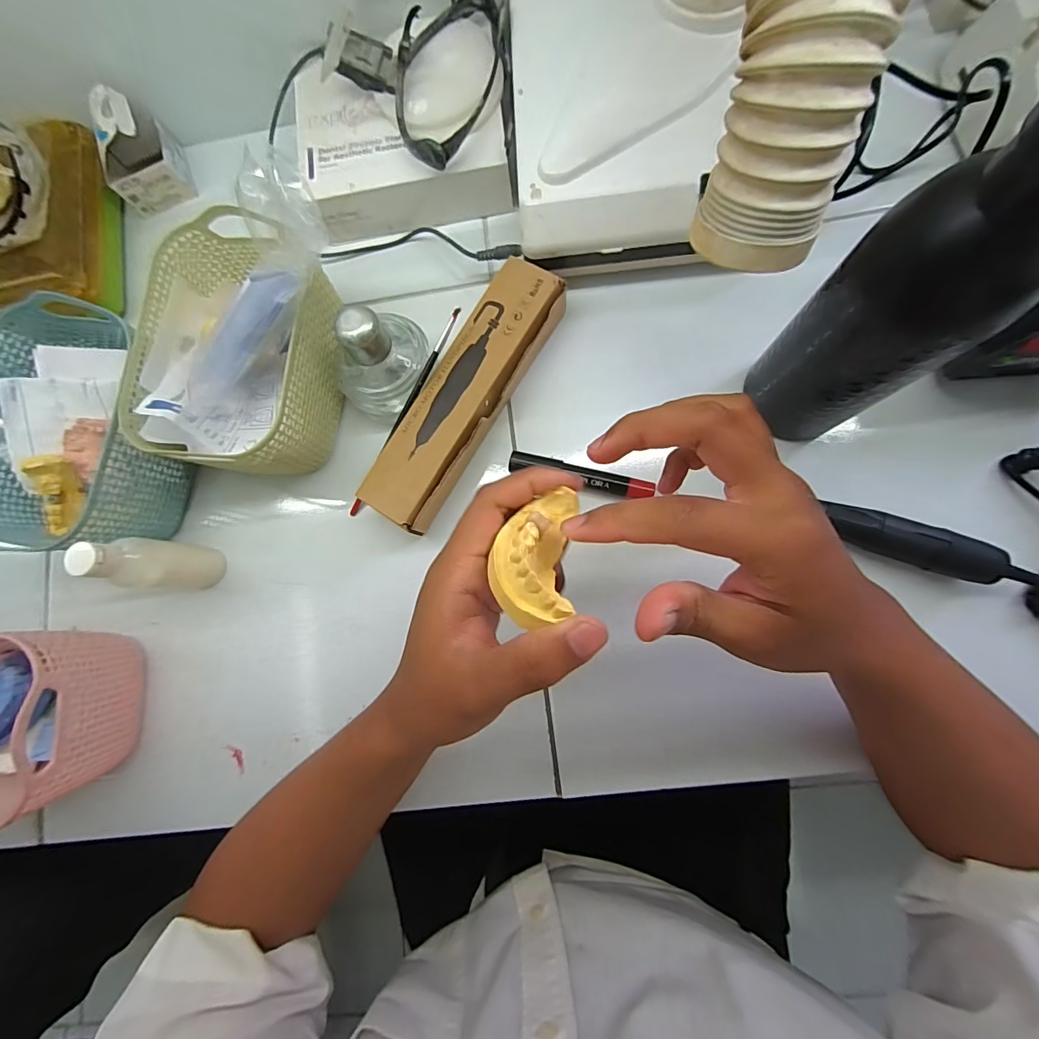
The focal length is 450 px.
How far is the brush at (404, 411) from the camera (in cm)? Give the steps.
Opposite edges: (460, 308), (351, 516)
Actual size parallel to the image plane ≈ 17.3 cm
Size in pixels = √((460 − 351)² + (516 − 308)²) = 235 px
Distance = focal length × actual size ÷ size in pixels = 450 × 17.3 ÷ 235 = 33.1 cm
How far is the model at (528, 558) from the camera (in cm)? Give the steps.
Opposite edges: (540, 496), (533, 630)
Actual size parallel to the image plane ≈ 5.8 cm
Size in pixels = √((540 − 533)² + (630 − 496)²) = 134 px
Distance = focal length × actual size ÷ size in pixels = 450 × 5.8 ÷ 134 = 19.5 cm
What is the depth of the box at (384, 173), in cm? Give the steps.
Opposite edges: (297, 157), (506, 157)
Actual size parallel to the image plane ≈ 17.0 cm
Size in pixels = 506 − 297 = 209 px
Distance = focal length × actual size ÷ size in pixels = 450 × 17.0 ÷ 209 = 36.6 cm
